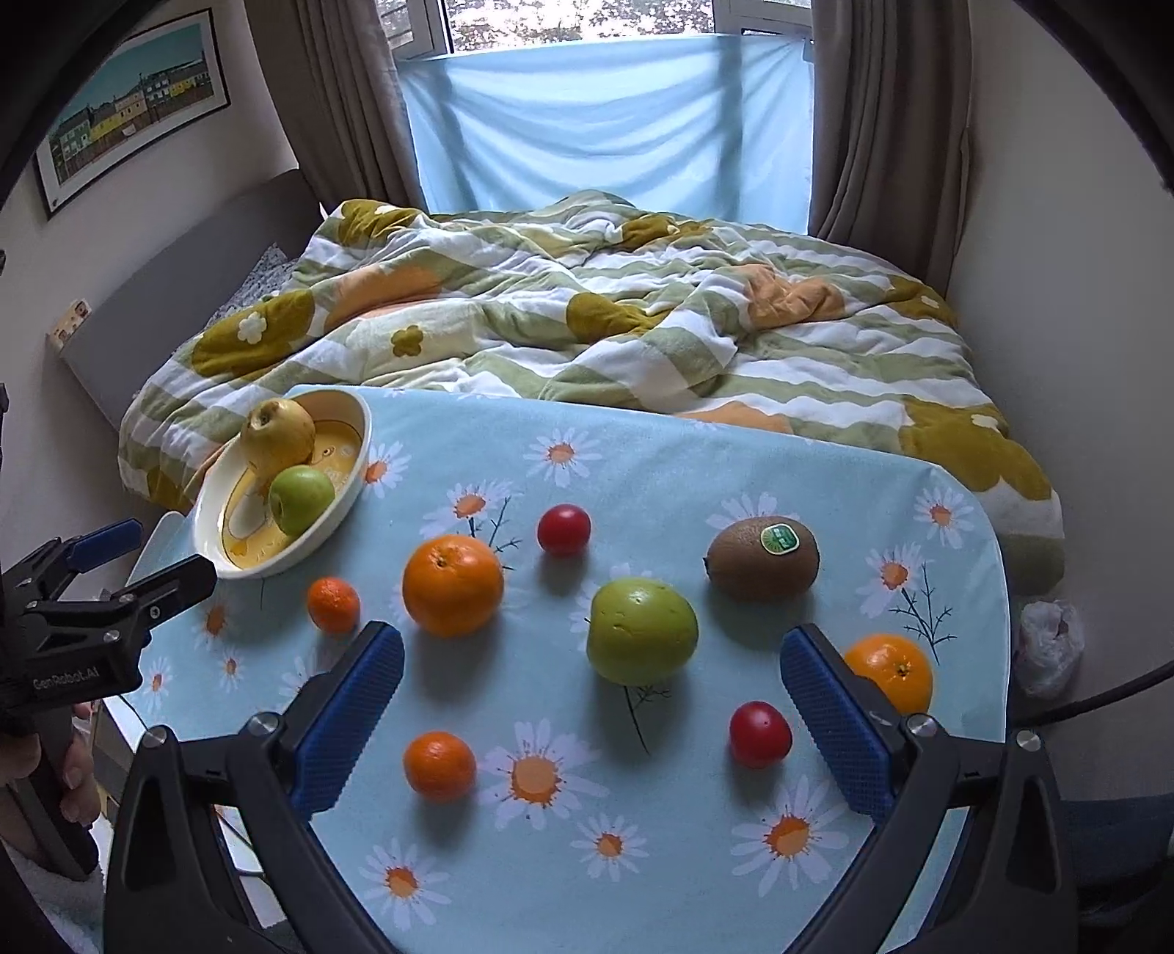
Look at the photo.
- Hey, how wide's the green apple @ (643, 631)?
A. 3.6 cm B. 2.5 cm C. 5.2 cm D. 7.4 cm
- C
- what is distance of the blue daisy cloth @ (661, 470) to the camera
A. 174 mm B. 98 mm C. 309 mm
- C
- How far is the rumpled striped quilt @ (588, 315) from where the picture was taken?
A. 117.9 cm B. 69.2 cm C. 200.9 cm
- B
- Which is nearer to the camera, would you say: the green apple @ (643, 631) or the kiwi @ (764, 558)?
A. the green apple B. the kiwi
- A
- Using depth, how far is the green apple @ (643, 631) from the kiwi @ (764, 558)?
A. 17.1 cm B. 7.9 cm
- B
